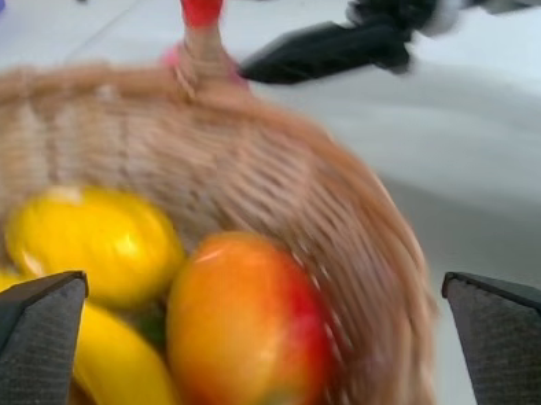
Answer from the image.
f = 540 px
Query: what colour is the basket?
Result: light brown / tan
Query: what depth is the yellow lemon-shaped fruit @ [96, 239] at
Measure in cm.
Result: 21.5 cm.
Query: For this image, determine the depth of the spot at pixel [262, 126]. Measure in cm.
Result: 21.9 cm.
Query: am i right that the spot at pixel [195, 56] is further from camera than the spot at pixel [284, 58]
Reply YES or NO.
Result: NO.
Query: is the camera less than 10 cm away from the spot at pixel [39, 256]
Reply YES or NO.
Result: NO.
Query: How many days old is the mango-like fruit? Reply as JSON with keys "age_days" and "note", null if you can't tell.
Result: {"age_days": null, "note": "can't tell the fruit's age from a photo"}
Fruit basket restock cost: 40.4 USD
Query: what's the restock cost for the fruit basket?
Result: 40.4 USD
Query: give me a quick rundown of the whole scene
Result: A woven basket holds a red-orange mango-like fruit and some yellow fruit, seen close up and blurry. Two dark gripper fingers show at the left and right edges. Behind the basket is a pale surface with a black object and something red and pink near the rim.
